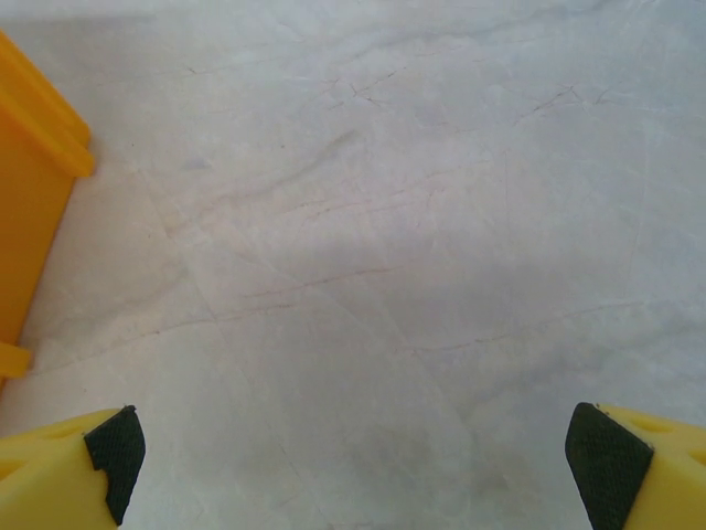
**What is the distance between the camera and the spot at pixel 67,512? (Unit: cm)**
7.0 cm or so.

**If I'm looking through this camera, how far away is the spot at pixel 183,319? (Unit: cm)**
It's roughly 16.8 cm from the lens.

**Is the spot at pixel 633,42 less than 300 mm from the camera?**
Yes.

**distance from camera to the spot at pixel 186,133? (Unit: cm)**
It's about 20.6 cm away.

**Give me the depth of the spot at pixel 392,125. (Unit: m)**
Close to 0.198 m.

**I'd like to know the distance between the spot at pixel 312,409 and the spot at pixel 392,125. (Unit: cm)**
Approximately 12.8 cm.

